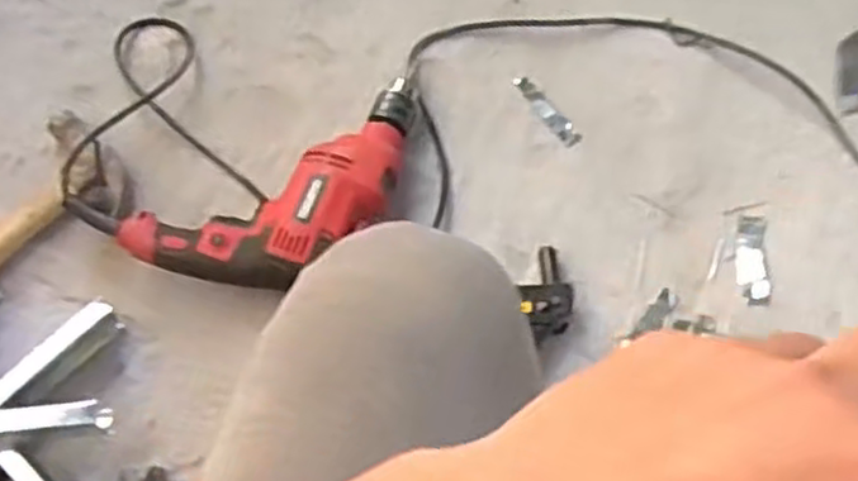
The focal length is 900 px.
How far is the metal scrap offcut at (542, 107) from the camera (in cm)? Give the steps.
Opposite edges: (514, 78), (577, 143)
Real span ≈ 8.8 cm
Span in the image = √((577 − 514)² + (143 − 78)²) = 91 px
Depth = focal length × real span / span in the image = 900 × 8.8 / 91 = 87.0 cm
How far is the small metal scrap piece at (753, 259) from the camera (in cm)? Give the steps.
Opposite edges: (748, 214), (756, 305)
Real span ≈ 8.2 cm
Span in the image = √((756 − 748)² + (305 − 214)²) = 91 px
Depth = focal length × real span / span in the image = 900 × 8.2 / 91 = 81.1 cm
